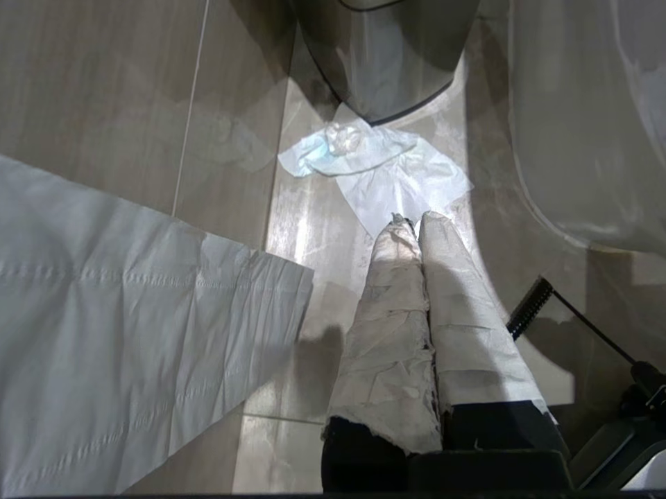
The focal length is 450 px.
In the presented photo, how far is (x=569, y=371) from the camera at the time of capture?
24.49 inches

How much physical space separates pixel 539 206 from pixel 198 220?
47.4 centimetres

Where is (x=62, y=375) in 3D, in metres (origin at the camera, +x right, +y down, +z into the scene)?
(-0.076, 0.035, 0.131)

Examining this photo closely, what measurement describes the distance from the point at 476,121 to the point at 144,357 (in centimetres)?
61.5

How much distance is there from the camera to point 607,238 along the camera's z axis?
0.572 m

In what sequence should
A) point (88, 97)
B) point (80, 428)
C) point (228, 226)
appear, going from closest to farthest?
point (80, 428) → point (88, 97) → point (228, 226)

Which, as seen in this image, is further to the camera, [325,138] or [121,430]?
[325,138]

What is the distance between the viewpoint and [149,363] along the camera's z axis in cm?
18.0

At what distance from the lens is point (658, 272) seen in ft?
2.046

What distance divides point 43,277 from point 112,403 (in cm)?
5.7

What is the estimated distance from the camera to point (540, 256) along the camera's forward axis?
63.9 centimetres

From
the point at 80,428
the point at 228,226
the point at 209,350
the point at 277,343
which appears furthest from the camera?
the point at 228,226

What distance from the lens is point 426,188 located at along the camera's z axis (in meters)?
0.657

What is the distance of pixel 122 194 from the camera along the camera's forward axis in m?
0.331

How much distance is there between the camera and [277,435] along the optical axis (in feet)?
2.128

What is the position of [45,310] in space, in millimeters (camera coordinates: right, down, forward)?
(-75, 16, 123)

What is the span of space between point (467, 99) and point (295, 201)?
30.3 centimetres

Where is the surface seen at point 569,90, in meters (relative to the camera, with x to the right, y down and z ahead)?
(0.266, -0.179, 0.484)

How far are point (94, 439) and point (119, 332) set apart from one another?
0.034 meters

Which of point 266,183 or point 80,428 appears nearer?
point 80,428

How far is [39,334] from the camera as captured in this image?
12.1 cm

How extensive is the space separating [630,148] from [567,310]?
33.5 centimetres

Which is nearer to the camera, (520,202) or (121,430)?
(121,430)
